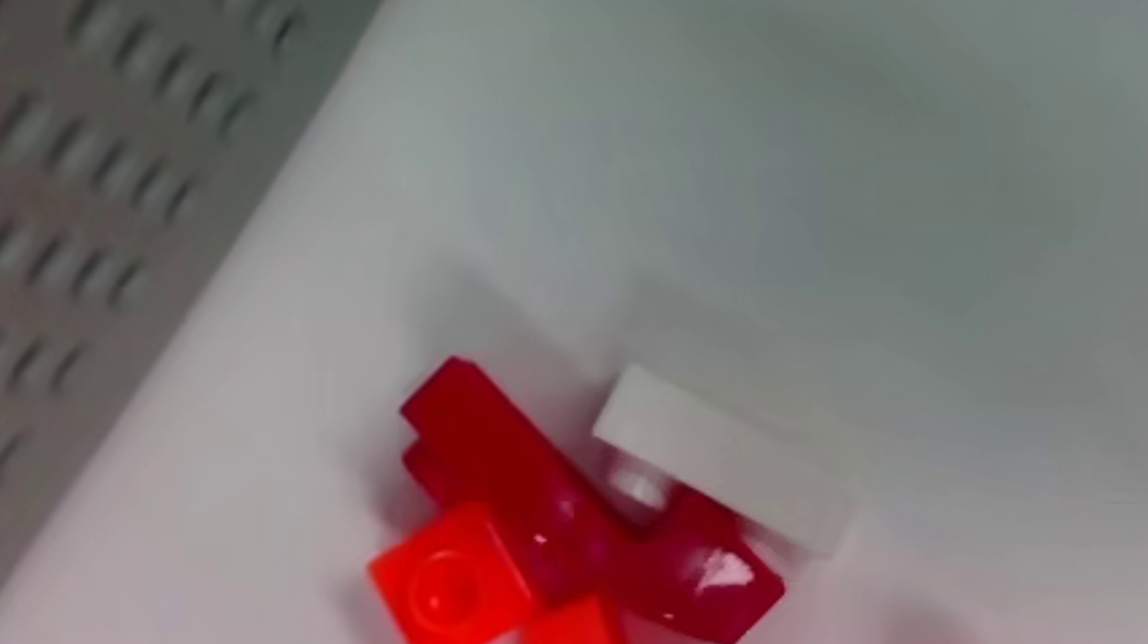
Q1. I'm wondering whether the small red studded block at x=454, y=594 is less wide than 3 cm.
A) Yes
B) No
A1. A) Yes

